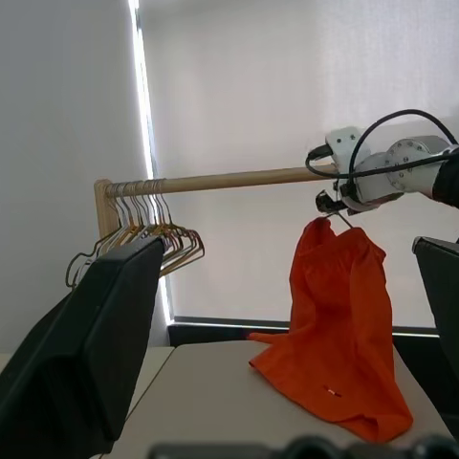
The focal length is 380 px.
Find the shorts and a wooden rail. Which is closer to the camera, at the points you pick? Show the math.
Shorts: pixel (335, 331), depth ≈ 59.5 cm
Wooden rail: pixel (235, 180), depth ≈ 76.2 cm
Comparison: 59.5 < 76.2
Closer to the camera: shorts
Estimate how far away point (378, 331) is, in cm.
50.8
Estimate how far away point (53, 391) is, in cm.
6.0
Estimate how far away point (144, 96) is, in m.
1.352
